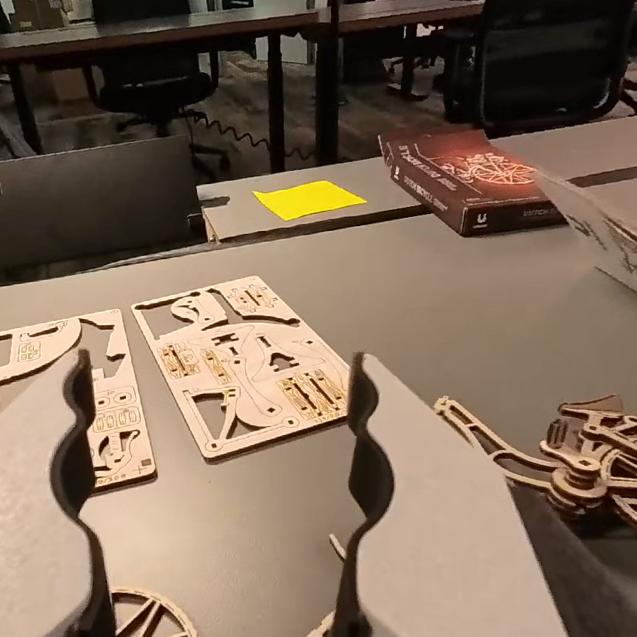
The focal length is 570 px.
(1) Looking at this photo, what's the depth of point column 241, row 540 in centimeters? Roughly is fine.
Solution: 20 centimetres
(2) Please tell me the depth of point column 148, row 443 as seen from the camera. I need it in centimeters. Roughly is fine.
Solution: 25 centimetres
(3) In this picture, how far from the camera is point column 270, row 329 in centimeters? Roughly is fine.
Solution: 34 centimetres
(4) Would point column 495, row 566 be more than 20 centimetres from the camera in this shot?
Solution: No
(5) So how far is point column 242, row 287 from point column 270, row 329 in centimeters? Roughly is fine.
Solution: 6 centimetres
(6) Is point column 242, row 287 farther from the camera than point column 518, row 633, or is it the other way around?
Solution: Point column 242, row 287
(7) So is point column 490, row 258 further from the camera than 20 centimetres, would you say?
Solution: Yes
